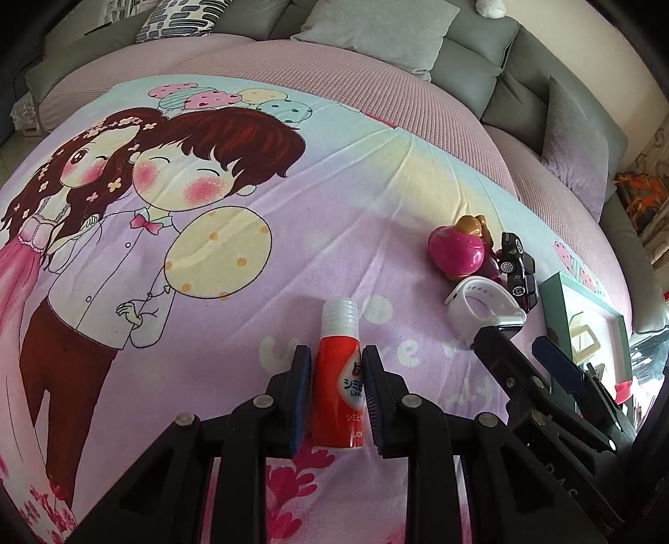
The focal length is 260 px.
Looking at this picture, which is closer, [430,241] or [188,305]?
[188,305]

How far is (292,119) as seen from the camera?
0.690 ft

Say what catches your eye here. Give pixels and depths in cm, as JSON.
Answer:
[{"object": "watch", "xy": [480, 299], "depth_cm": 17.3}, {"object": "small red bottle", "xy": [336, 389], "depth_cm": 10.2}]

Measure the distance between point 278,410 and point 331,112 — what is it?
29.0 centimetres

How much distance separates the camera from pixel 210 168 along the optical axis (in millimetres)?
156

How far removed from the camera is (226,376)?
4.30 inches

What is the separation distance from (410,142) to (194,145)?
0.228m

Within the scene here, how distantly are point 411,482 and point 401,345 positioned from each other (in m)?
0.094

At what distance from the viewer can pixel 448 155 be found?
0.279 meters

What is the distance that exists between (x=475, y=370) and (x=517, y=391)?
5.8 cm

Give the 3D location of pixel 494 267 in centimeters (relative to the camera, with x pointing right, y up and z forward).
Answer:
(11.7, 1.5, 16.0)

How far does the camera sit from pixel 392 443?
0.213 ft

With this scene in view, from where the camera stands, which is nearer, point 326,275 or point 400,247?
point 326,275

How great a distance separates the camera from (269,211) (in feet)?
0.510

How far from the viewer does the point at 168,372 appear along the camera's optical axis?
0.330 feet

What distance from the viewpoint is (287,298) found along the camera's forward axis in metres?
0.136

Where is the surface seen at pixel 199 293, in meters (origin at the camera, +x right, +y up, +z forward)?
(-0.071, -0.003, 0.124)

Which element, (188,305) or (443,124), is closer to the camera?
(188,305)
